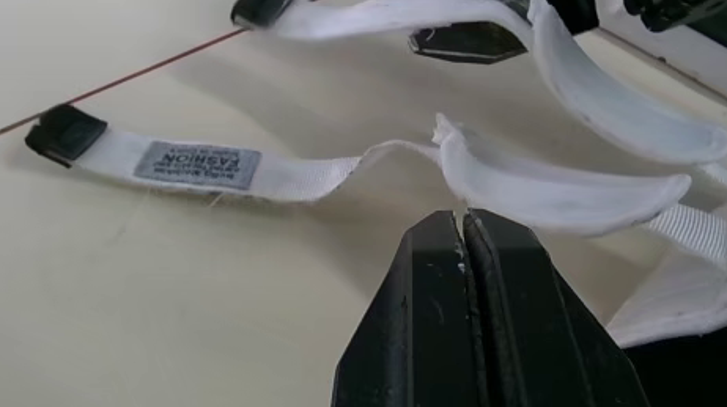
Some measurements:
What does the small label measure lengthwise, in cm?
3.5
